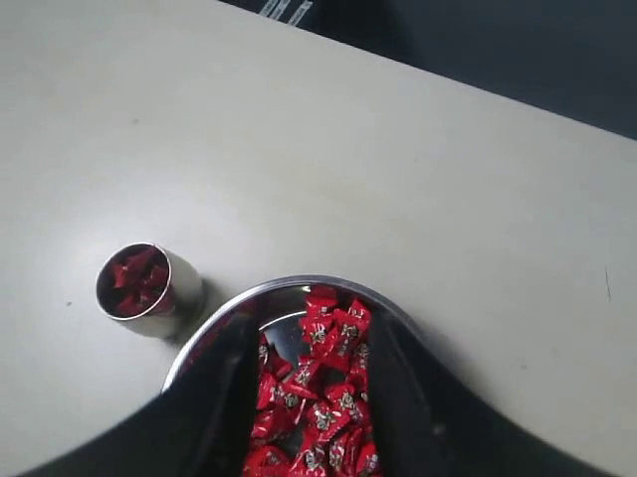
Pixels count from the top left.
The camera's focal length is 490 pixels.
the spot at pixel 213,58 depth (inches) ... 23
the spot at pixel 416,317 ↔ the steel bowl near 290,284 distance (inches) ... 4
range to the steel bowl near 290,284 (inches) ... 16
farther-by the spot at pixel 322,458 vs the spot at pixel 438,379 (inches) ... 11
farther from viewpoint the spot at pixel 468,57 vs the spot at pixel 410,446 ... spot at pixel 468,57
